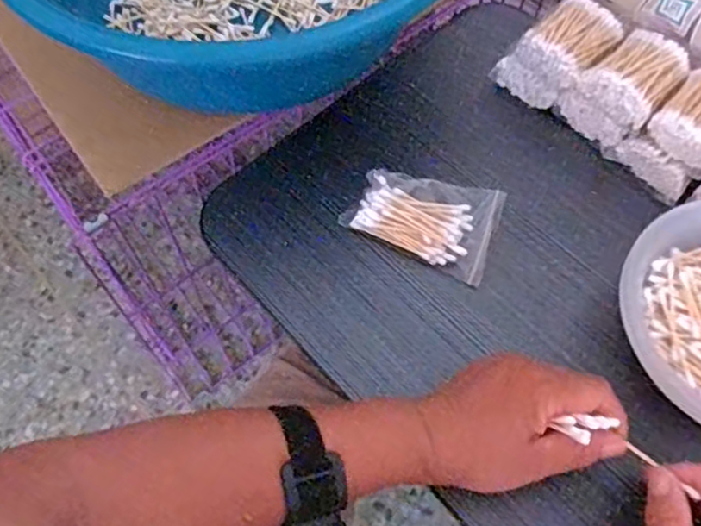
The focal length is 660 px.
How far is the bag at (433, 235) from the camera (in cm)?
51.9
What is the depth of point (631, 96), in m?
0.516
